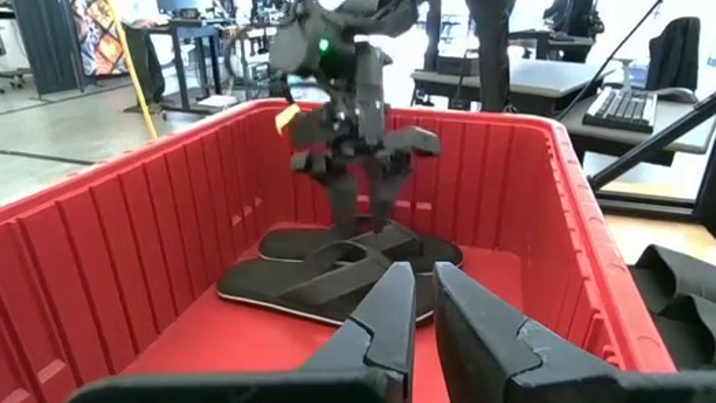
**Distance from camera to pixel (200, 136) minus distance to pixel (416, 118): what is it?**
roughly -8.5 centimetres

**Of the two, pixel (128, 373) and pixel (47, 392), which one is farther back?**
pixel (128, 373)

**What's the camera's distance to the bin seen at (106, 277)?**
roughly 41.6 centimetres

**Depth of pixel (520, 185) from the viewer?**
roughly 57.7 centimetres

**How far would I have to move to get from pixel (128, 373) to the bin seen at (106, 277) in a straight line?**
roughly 9.8 centimetres

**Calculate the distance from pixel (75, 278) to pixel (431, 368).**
roughly 33.1 centimetres

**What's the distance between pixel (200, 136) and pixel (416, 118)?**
roughly 27.6 centimetres

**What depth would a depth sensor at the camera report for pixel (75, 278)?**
roughly 38.8 centimetres

